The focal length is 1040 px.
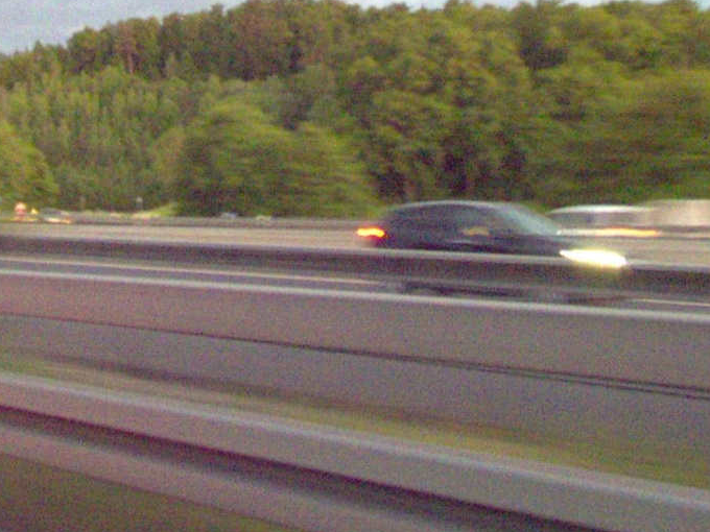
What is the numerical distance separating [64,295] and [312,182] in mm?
62314

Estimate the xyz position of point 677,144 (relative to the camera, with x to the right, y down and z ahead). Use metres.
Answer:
(16.18, -6.11, 55.38)

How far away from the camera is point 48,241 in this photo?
8.10m

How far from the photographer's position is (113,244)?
8006mm

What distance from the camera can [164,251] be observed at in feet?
24.2

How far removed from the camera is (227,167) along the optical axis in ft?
246

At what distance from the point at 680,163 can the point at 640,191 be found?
3347 millimetres

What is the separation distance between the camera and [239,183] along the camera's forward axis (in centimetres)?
7399

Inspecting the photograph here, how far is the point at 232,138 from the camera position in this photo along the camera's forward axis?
245 feet

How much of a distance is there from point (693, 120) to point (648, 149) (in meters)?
2.57

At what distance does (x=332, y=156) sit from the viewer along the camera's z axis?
235ft

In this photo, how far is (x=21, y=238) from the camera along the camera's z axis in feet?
27.7

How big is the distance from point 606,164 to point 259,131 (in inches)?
1109

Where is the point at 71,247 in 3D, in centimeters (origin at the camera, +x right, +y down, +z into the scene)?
(-231, -14, 828)

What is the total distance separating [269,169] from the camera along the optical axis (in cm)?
7271

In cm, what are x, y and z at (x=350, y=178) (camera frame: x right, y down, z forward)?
(-45, -570, 6986)
